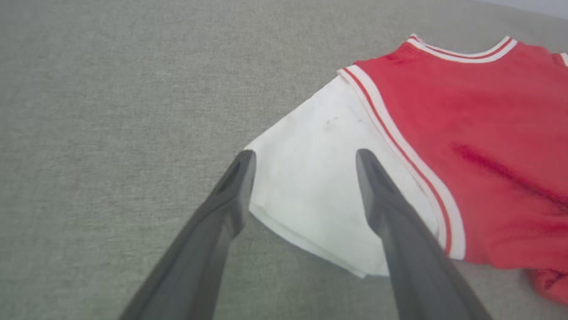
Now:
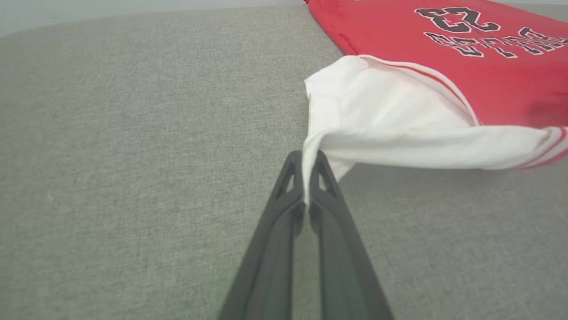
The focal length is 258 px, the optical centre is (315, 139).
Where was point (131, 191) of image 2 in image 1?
[35, 160]
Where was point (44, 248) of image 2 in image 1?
out of view
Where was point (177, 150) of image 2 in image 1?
[92, 122]
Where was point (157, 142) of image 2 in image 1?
[74, 111]
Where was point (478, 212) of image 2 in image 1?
hidden
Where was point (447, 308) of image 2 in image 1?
out of view
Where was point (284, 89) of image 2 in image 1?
[226, 69]
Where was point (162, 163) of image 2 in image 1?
[72, 135]
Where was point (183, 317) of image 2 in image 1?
[61, 296]
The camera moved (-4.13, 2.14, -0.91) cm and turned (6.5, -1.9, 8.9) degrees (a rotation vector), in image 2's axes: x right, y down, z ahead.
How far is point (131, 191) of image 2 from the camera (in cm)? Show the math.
In image 1: (35, 160)
Lens distortion: too large to triangulate
Depth by eye ≈ 14.9 cm
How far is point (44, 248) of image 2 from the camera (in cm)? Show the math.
In image 1: out of view, so can't triangulate
Depth by eye ≈ 12.8 cm
